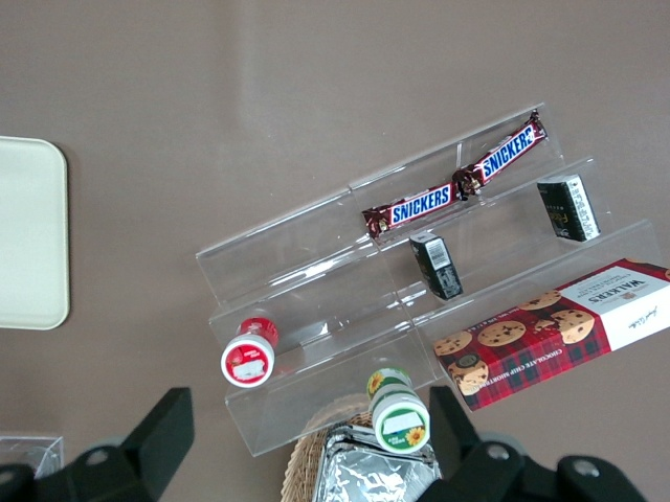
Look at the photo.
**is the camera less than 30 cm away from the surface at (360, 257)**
no

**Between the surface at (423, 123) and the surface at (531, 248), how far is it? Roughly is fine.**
24 cm

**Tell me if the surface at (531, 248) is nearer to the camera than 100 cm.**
yes

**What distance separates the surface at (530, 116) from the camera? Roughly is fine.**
58 cm

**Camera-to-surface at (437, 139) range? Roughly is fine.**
58 cm

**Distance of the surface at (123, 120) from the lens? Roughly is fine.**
56 cm

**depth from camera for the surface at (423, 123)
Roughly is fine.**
58 cm

